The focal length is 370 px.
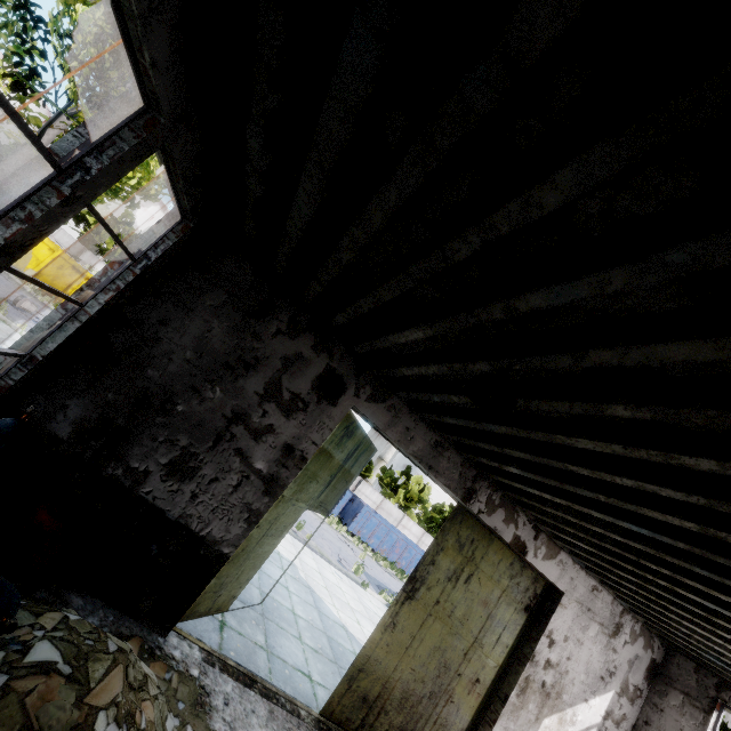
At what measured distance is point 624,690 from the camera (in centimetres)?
732

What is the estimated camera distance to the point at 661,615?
6.12 meters

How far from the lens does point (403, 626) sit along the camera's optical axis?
6.12m

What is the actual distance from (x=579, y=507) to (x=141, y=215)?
224ft

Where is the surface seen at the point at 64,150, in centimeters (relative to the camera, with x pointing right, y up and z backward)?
(-211, 151, -256)

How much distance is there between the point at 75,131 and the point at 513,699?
31.7 feet

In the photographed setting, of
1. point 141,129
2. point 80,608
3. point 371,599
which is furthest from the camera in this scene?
point 371,599

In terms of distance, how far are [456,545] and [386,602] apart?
37.2ft

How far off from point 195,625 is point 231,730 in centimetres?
171

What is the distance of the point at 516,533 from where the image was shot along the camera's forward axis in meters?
6.62

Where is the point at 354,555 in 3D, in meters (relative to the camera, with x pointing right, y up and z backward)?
(-0.61, -10.69, -20.55)

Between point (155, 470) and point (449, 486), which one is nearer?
point (155, 470)

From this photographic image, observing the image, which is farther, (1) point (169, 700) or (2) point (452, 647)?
(2) point (452, 647)

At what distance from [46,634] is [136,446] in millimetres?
2132

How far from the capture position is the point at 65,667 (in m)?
2.75

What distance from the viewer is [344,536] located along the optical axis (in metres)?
23.3

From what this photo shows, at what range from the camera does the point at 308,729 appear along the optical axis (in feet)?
17.0

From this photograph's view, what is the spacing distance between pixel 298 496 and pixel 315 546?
436 inches

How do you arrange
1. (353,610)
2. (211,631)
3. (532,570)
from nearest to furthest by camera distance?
(211,631) → (532,570) → (353,610)

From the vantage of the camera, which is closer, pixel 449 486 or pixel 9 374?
pixel 9 374

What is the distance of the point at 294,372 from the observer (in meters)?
5.41

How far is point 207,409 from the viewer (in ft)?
16.4

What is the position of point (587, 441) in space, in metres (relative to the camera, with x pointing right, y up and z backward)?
(1.90, -0.65, -3.12)
